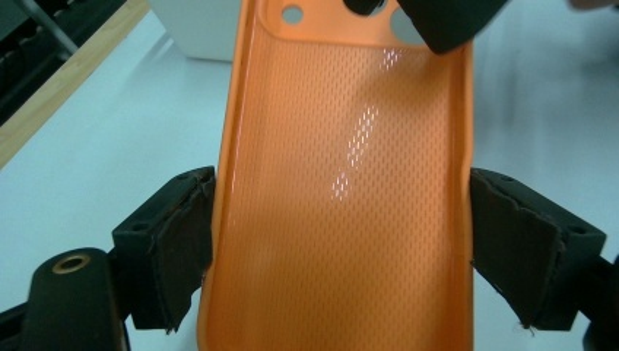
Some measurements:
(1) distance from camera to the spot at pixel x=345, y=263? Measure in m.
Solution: About 0.089 m.
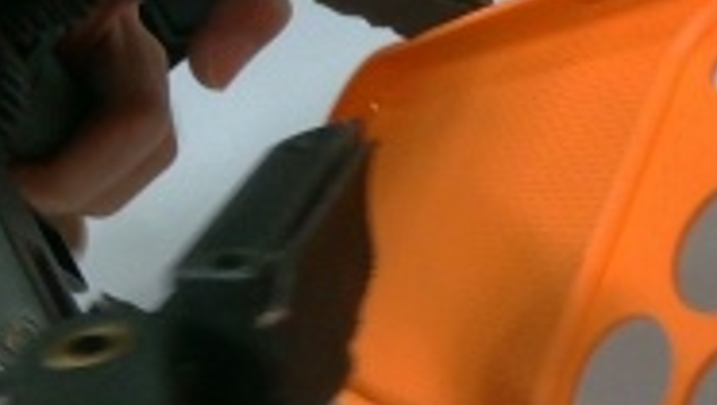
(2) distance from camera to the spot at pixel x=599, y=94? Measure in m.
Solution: About 0.128 m.
